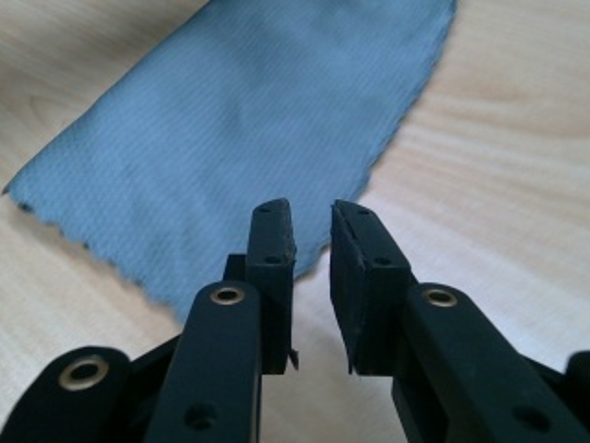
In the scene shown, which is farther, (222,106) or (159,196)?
(222,106)

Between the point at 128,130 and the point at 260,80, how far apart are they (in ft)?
0.22

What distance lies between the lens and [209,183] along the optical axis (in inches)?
6.38

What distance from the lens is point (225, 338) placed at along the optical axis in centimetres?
6.0

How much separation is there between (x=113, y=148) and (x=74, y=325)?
78mm

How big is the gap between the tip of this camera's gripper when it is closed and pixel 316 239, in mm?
33

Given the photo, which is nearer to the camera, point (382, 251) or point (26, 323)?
point (382, 251)

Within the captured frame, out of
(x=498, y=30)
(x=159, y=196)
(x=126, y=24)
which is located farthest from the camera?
(x=126, y=24)

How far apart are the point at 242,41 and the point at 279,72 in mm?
31

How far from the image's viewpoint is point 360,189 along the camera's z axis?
0.16 m

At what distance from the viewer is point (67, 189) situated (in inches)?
6.37

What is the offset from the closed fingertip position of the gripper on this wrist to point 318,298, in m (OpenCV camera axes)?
(0.004, 0.019, 0.020)

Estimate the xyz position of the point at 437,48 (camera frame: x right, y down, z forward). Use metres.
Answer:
(0.070, -0.085, 0.200)

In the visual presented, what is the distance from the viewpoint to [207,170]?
166 mm

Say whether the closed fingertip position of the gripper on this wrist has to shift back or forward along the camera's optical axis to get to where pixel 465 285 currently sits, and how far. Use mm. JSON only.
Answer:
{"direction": "forward", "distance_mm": 20}

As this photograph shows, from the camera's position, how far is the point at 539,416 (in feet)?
0.15

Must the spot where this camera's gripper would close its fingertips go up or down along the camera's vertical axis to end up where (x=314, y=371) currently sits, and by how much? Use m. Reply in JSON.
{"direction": "down", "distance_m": 0.039}

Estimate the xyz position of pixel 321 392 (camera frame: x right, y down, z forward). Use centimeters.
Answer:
(0.8, 5.0, 11.7)

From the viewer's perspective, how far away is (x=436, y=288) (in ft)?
0.24

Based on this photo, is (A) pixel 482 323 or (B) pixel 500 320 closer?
(A) pixel 482 323

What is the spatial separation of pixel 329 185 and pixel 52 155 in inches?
4.70

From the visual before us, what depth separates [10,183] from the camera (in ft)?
0.54

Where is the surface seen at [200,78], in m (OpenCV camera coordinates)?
(-0.046, -0.070, 0.193)

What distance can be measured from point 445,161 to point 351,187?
0.04 m

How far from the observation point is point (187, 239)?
14.9 centimetres

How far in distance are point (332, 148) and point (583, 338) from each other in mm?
106

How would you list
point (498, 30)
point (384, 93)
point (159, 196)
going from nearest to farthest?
point (159, 196)
point (384, 93)
point (498, 30)
